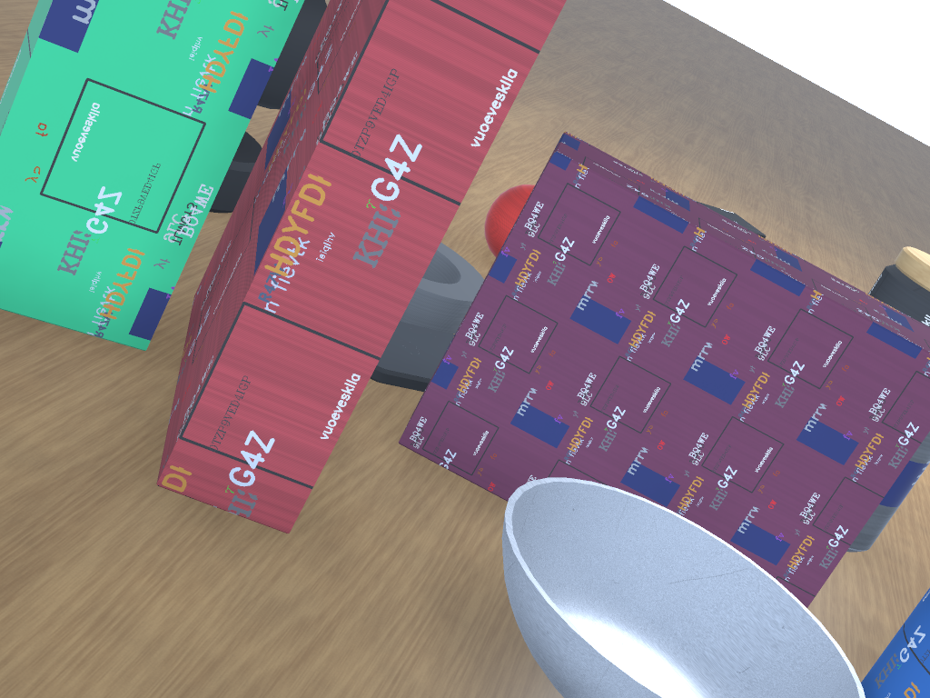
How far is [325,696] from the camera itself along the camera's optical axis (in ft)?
1.542

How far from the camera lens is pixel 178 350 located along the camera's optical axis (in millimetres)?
648

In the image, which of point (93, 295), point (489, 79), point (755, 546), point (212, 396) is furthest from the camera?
point (755, 546)

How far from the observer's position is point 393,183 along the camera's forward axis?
49.4 centimetres

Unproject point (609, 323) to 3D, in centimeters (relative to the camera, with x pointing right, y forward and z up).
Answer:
(6.7, 64.0, 1.2)

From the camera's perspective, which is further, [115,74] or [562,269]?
[562,269]

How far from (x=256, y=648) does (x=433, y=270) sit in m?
0.456

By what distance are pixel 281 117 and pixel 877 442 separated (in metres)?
0.315

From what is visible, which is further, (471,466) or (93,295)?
(471,466)

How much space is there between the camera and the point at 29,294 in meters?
0.600

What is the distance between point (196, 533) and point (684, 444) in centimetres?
24.5

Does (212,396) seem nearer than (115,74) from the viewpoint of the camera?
Yes

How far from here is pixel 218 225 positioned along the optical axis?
0.818 meters

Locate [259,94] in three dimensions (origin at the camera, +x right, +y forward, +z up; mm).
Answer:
(-87, 587, 108)

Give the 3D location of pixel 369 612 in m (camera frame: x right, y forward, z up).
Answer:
(-0.037, 0.529, -0.101)

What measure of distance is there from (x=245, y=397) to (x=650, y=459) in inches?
8.65

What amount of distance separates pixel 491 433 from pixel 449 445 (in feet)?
0.073

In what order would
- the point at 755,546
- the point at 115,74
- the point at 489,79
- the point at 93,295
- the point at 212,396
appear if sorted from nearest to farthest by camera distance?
the point at 489,79 < the point at 212,396 < the point at 115,74 < the point at 93,295 < the point at 755,546

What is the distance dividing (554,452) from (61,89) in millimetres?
277

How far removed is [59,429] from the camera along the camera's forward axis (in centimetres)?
53.8

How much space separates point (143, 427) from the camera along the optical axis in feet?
1.870

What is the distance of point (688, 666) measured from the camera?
60.1 centimetres

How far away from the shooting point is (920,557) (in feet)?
2.948
